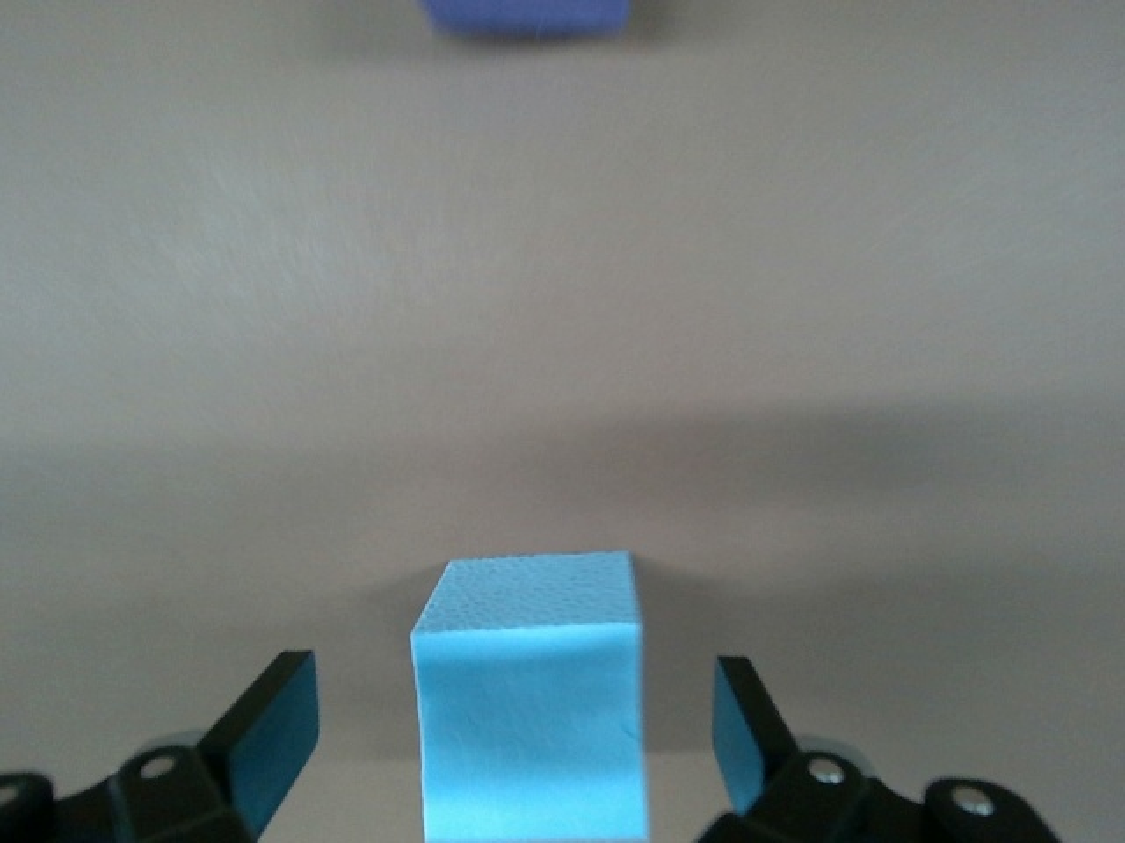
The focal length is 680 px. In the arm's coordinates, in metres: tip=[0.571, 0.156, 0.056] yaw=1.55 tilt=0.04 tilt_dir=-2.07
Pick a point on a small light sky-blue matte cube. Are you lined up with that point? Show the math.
Small light sky-blue matte cube: pixel (529, 694)
Where the gripper would land: (522, 671)
Error right in the picture ≈ 0.002 m
Error up in the picture ≈ -0.002 m
Picture right, in the arm's axes = (cos(yaw), sin(yaw)) = (cos(1.55), sin(1.55)) = (0.021, 1.000)
Picture up, in the arm's axes = (-sin(yaw), cos(yaw)) = (-1.000, 0.021)
Move = error right × picture right + error up × picture up = 0.002 × (0.021, 1.000) + (-0.002) × (-1.000, 0.021) = (0.002, 0.002) m
New position = tip + move = (0.571, 0.156) + (0.002, 0.002) = (0.573, 0.158) m
Length of the move = √(0.002² + 0.002²) = 0.003 m
Lined up (within 0.02 m)? 0.003 < 0.02, so yes
